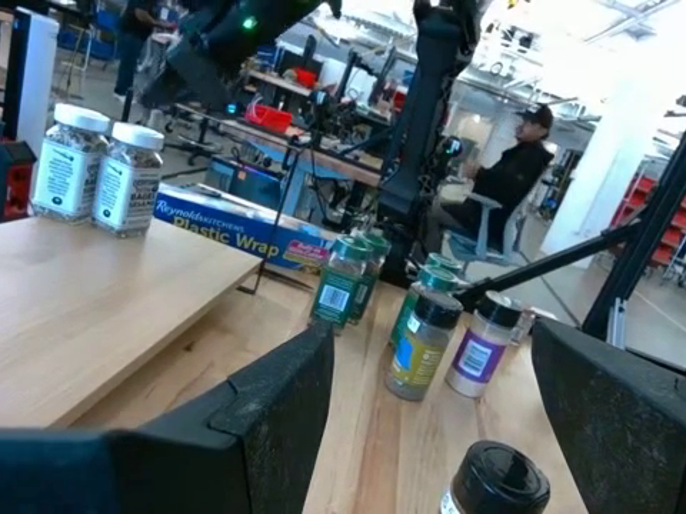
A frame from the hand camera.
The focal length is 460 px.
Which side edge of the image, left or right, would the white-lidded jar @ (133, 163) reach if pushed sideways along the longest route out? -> Right
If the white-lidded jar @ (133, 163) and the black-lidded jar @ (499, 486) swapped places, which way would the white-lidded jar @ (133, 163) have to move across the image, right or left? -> Right
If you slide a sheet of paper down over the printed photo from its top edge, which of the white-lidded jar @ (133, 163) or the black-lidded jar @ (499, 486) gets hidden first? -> The white-lidded jar
